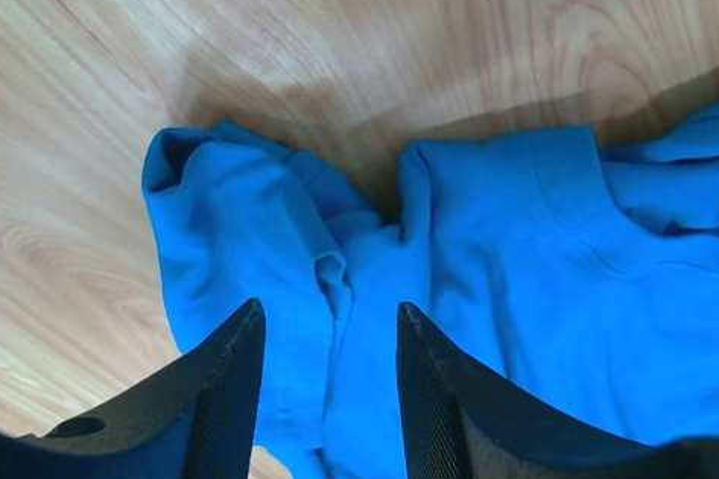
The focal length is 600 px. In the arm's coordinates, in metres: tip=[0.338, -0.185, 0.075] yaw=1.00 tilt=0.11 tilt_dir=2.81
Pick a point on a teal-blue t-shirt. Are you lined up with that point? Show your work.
Teal-blue t-shirt: at (628, 282)
Going straight down, the gripper lands at: (332, 223)
Gap right in the picture ≈ 0.108 m
Gap up in the picture ≈ -0.042 m
Picture right, in the arm's axes = (cos(yaw), sin(yaw)) = (cos(1.00), sin(1.00)) = (0.540, 0.841)
Picture up, in the arm's axes = (-sin(yaw), cos(yaw)) = (-0.841, 0.540)
Move = gap right × picture right + gap up × picture up = 0.108 × (0.540, 0.841) + (-0.042) × (-0.841, 0.540) = (0.094, 0.068) m
New position = tip + move = (0.338, -0.185) + (0.094, 0.068) = (0.432, -0.117) m
Distance to move = √(0.094² + 0.068²) = 0.116 m
Lined up (within 0.02 m)? 0.116 ≥ 0.02, so no
